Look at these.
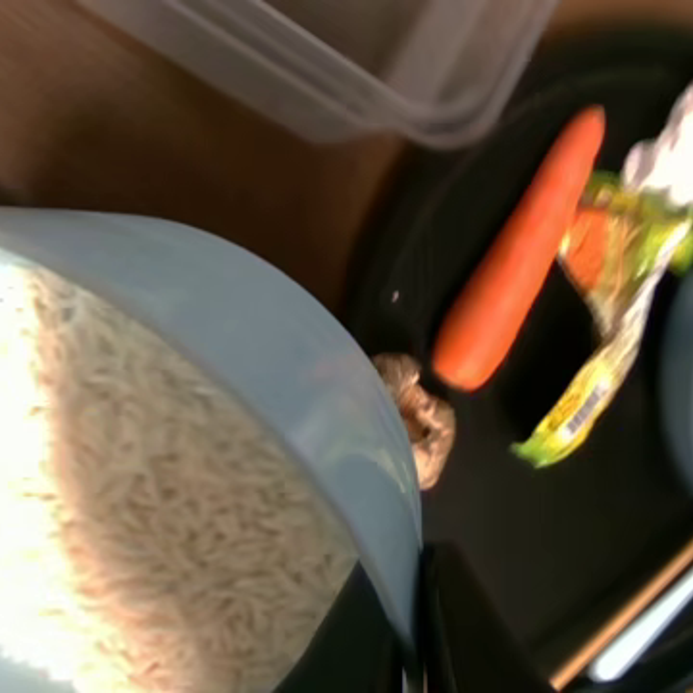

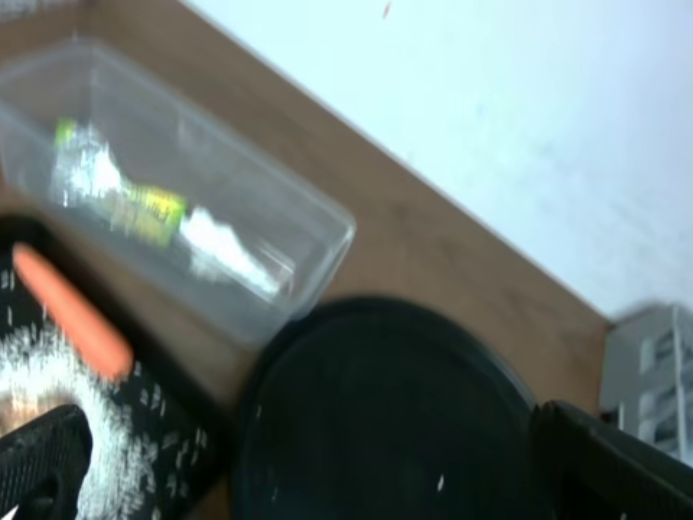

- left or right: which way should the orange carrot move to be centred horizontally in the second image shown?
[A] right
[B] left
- A
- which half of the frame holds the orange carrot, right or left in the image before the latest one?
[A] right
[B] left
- A
